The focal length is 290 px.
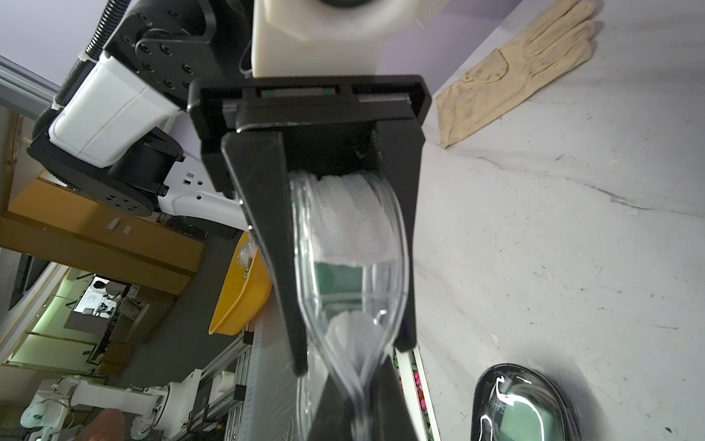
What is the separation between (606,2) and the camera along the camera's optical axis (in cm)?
36.3

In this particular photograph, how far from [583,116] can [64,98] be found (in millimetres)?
529

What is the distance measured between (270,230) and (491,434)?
0.917 feet

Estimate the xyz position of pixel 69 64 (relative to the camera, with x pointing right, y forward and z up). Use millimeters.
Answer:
(-531, 546, 273)

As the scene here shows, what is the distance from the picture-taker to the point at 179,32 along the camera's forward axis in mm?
170

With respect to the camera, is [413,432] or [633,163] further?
[633,163]

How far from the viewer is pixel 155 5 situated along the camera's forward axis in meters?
0.17

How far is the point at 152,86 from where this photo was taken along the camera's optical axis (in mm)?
204

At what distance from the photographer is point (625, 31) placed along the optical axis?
1.085 ft

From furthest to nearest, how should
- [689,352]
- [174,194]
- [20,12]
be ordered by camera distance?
[20,12], [174,194], [689,352]

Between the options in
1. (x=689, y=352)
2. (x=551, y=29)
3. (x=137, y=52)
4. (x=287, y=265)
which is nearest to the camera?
(x=287, y=265)

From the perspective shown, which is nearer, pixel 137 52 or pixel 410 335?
pixel 410 335

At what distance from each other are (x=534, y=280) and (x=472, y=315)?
0.08 meters

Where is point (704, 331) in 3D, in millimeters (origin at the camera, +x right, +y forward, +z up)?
(255, 211, -75)

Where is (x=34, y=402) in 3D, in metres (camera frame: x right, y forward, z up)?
(-0.732, 0.714, -0.388)

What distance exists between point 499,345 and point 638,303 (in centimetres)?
12.6

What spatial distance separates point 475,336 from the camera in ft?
1.12

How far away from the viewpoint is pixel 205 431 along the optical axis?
831 mm

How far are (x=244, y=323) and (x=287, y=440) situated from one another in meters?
0.32

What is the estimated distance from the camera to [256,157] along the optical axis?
0.10 m

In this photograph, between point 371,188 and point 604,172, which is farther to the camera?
point 604,172

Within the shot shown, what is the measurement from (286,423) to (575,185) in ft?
1.86

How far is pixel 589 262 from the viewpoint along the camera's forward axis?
0.918 feet
